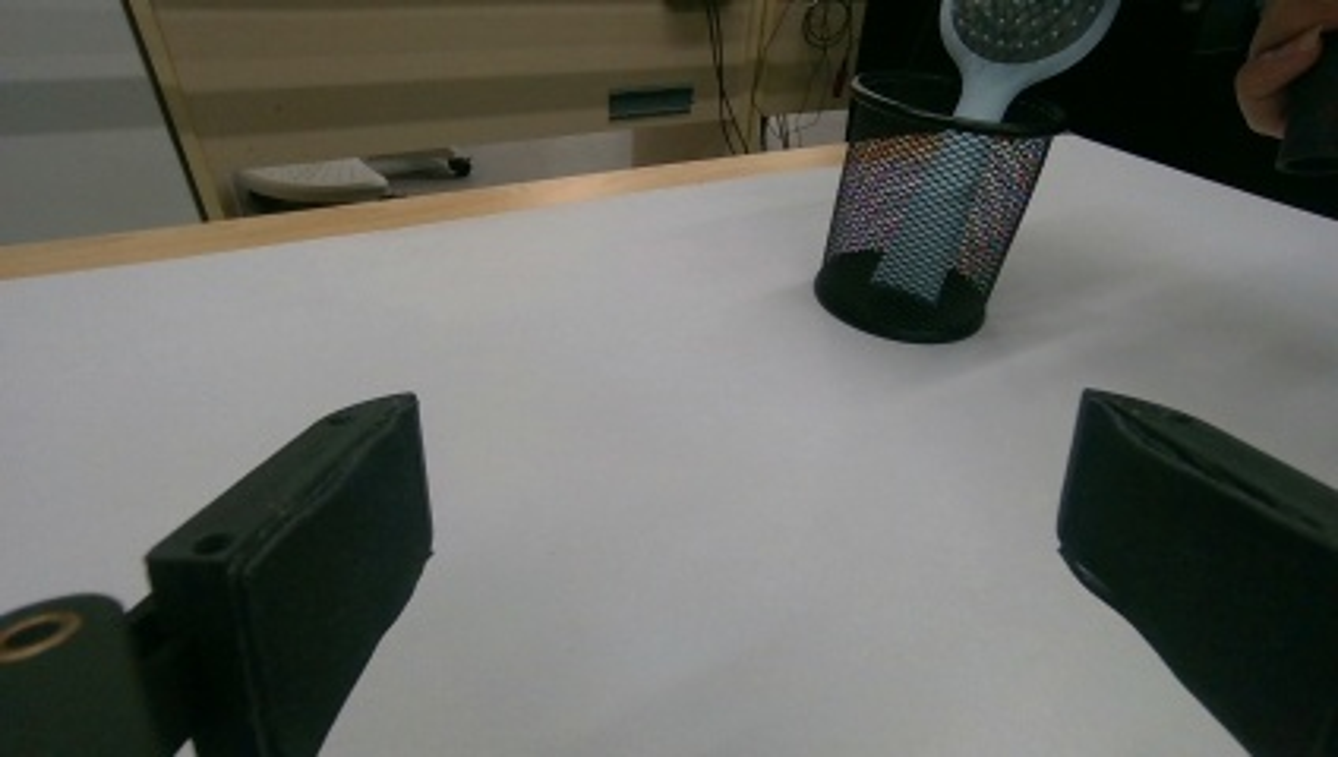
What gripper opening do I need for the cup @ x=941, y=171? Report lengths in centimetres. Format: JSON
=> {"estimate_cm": 7.5}
